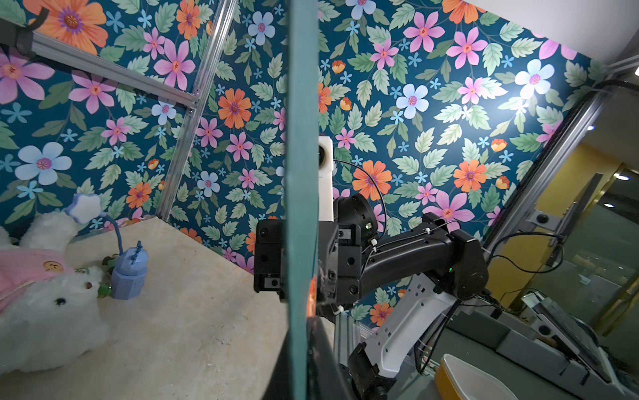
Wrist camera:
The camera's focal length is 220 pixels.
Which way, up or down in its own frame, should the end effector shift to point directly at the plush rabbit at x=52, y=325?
down

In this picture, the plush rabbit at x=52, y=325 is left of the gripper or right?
left

